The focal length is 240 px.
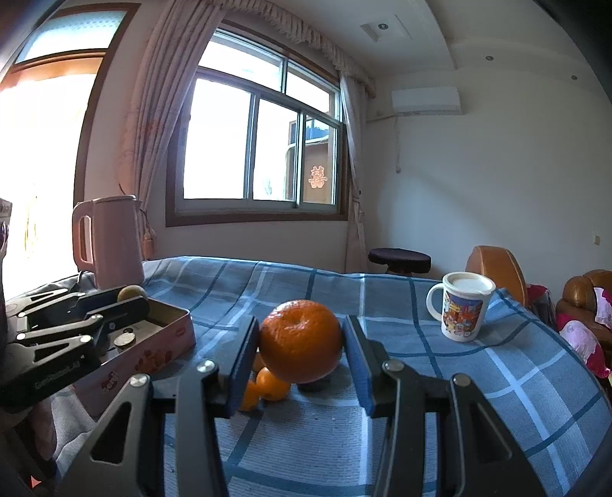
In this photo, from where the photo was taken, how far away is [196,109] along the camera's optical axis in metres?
1.172

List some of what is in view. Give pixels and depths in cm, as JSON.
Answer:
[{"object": "lidded cartoon mug", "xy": [463, 312], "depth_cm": 29.3}]

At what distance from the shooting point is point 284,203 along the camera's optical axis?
1.913m

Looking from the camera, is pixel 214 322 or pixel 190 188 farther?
pixel 190 188

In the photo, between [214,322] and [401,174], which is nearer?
[214,322]

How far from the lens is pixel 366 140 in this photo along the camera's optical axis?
2.497 meters

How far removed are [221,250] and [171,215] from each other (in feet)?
1.375

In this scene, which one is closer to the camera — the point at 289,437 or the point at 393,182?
the point at 289,437

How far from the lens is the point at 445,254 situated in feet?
6.945

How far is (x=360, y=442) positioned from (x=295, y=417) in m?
0.067

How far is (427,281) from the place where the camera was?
440 mm

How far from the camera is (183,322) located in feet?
0.906

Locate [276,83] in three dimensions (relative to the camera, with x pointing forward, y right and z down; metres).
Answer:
(1.585, -0.194, -1.542)

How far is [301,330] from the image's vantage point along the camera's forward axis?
0.109m

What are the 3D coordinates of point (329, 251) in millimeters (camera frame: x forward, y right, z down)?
(2385, 314, -105)

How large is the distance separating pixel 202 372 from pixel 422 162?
2695 mm

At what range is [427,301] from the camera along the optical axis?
0.379 meters

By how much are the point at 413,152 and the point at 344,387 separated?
2.635 m
